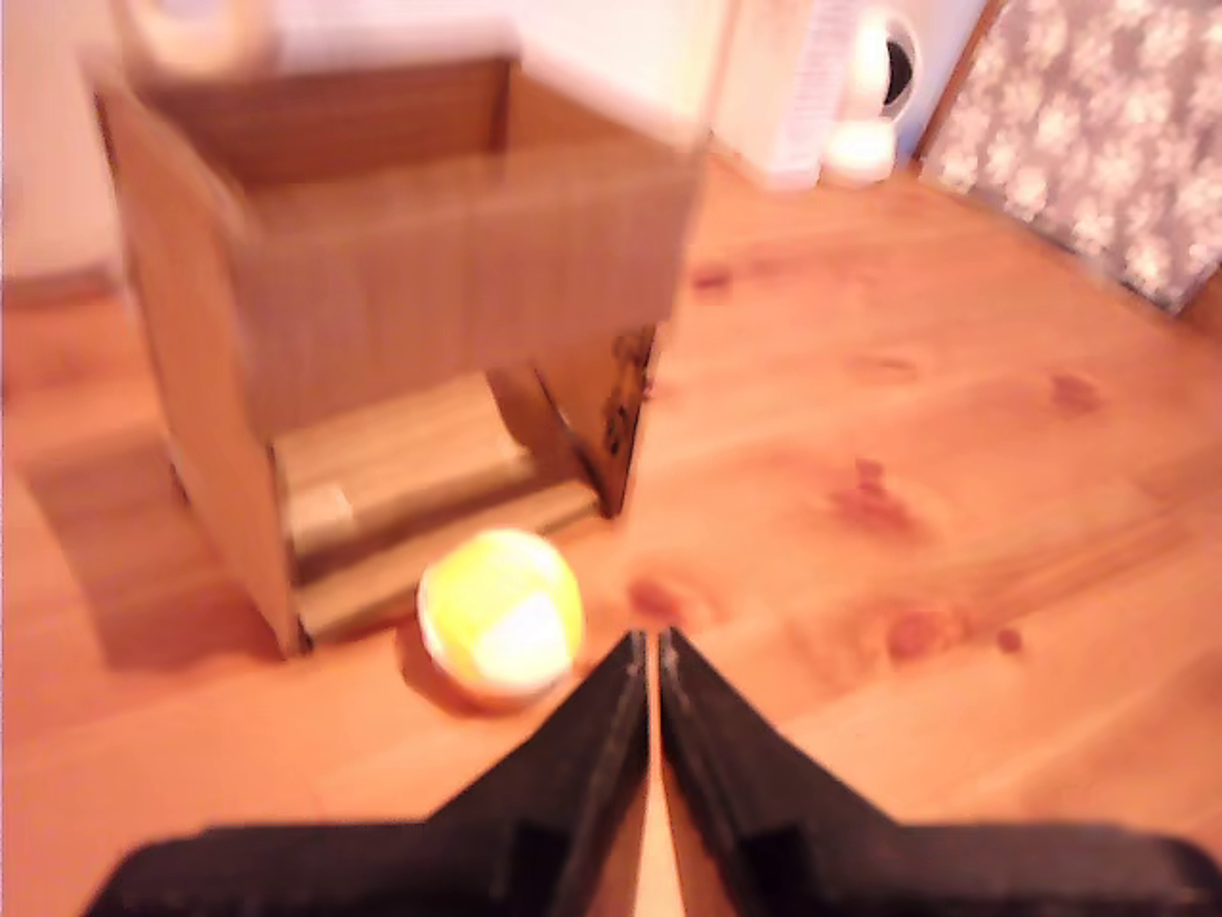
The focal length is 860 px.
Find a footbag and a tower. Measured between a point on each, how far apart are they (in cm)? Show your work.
Footbag: at (501, 612), depth ≈ 29.0 cm
Tower: at (392, 306), depth ≈ 23.8 cm
Difference in the image plane ≈ 9.6 cm
Depth difference = 29.0 - 23.8 = 5.2 cm
Distance = √(difference in the image plane² + depth difference²) = √(9.6² + 5.2²) = 10.9 cm
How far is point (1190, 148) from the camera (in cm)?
61.7
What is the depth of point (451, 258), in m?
0.240
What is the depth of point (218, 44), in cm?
41.1
